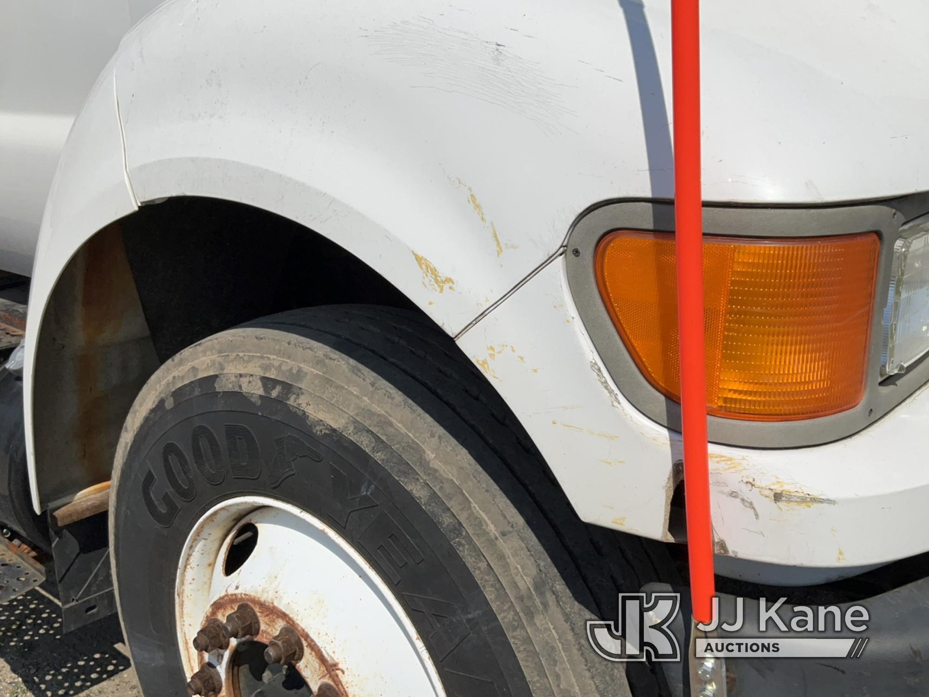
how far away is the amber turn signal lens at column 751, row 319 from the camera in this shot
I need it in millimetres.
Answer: about 1194 mm
